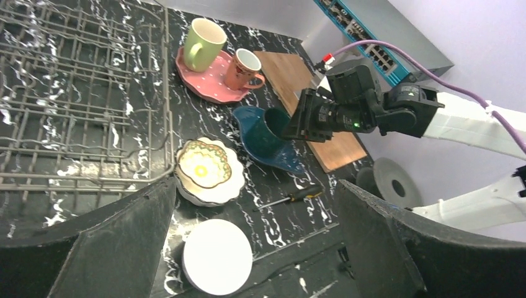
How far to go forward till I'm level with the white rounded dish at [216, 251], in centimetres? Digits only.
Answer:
6.3
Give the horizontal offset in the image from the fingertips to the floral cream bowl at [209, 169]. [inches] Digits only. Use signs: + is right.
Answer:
-3.6
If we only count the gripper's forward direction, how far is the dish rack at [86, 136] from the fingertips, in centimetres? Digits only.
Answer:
22.3
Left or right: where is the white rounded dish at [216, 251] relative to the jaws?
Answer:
left
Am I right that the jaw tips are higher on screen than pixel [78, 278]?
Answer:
yes
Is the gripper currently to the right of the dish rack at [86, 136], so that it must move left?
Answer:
yes
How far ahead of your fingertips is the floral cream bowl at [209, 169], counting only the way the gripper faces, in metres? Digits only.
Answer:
0.223
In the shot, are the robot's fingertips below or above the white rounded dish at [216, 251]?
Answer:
above
